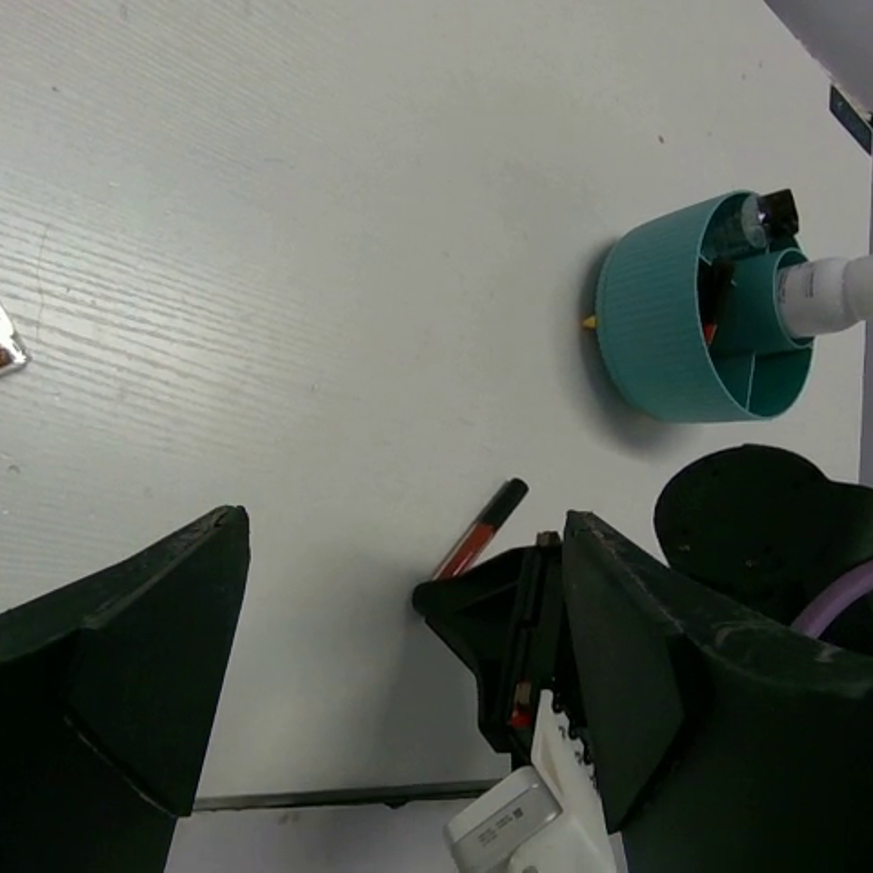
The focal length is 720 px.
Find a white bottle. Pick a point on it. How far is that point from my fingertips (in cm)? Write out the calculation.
Where the fingertips would meet: at (402, 524), depth: about 14.9 cm
White bottle: at (828, 295), depth: about 40.4 cm
Ahead = object depth - fingertip depth = 40.4 - 14.9 = 25.5 cm
Right of the fingertips: about 23.4 cm
Down from the fingertips: about -10.1 cm
Total distance = sqrt(ahead^2 + right^2 + down^2) = sqrt(25.5^2 + 23.4^2 + (-10.1)^2) = 36.1 cm
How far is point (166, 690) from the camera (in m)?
0.105
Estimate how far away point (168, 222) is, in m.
0.329
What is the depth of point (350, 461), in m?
0.382
